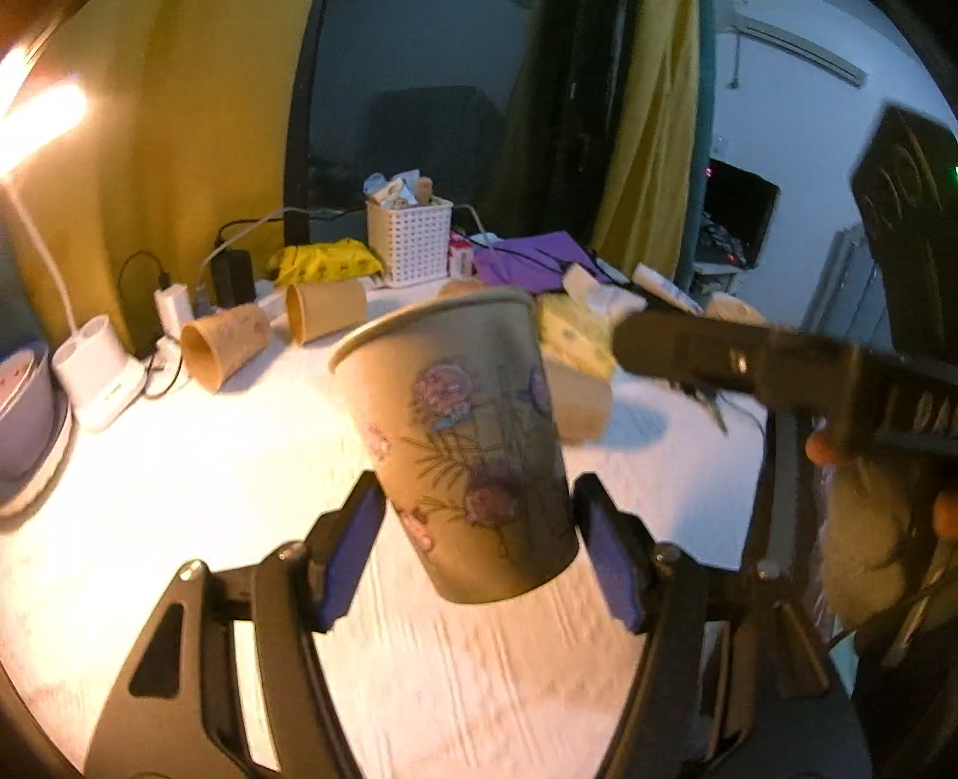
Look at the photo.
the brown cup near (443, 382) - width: 0.052 meters
